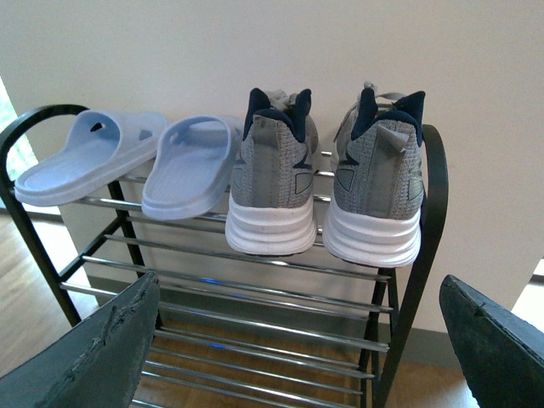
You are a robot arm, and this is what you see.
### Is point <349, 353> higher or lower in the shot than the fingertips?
lower

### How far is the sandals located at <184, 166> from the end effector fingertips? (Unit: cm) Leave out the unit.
32.4

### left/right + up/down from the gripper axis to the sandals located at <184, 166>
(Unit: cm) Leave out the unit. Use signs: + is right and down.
-11.2, 8.6

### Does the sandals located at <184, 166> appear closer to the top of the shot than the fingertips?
yes

